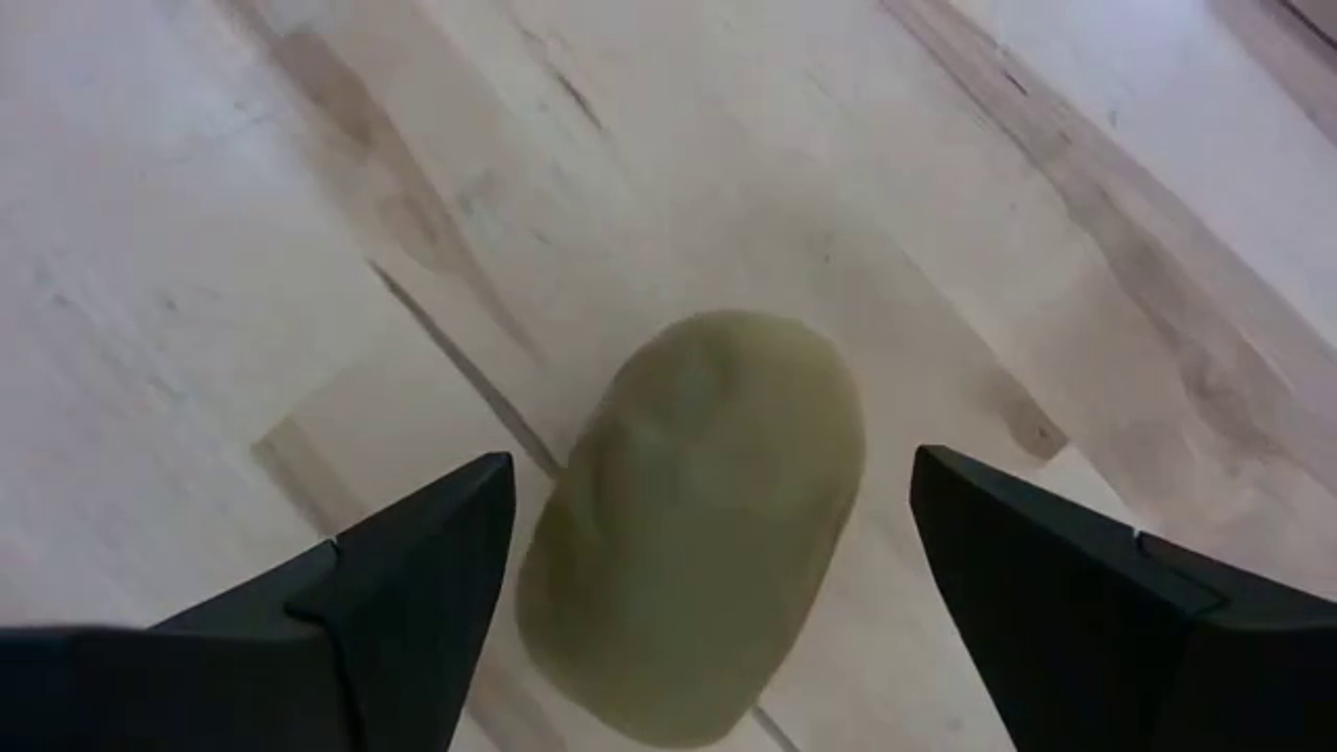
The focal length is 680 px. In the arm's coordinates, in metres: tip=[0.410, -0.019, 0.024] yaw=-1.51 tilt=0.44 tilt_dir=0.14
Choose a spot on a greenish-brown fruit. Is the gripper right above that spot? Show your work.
Greenish-brown fruit: at (694, 512)
Where the gripper would land: (730, 484)
Offset right in the picture ≈ -0.005 m
Offset up in the picture ≈ -0.003 m
Picture right, in the arm's axes = (cos(yaw), sin(yaw)) = (cos(-1.51), sin(-1.51)) = (0.061, -0.998)
Picture up, in the arm's axes = (-sin(yaw), cos(yaw)) = (0.998, 0.061)
Move = offset right × picture right + offset up × picture up = -0.005 × (0.061, -0.998) + (-0.003) × (0.998, 0.061) = (-0.003, 0.005) m
Target = tip + move = (0.410, -0.019) + (-0.003, 0.005) = (0.407, -0.014) m
Distance to move = √((-0.003)² + 0.005²) = 0.006 m
Lined up (within 0.02 m)? 0.006 < 0.02, so yes
